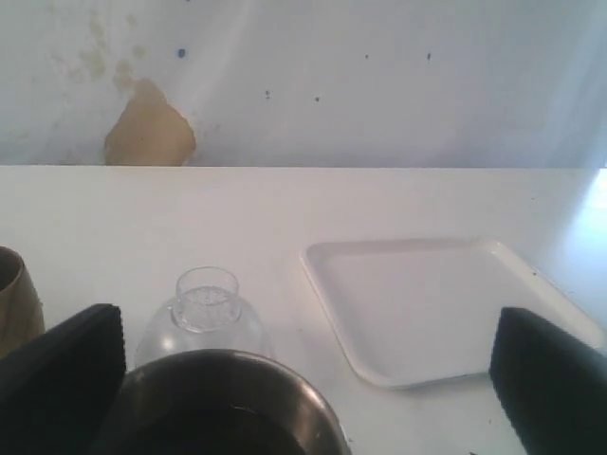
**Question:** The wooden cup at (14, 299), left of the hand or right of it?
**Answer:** left

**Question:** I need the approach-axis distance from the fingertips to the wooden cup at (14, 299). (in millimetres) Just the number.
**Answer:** 134

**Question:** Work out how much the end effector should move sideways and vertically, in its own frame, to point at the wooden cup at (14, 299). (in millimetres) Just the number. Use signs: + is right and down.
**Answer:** -167, 73

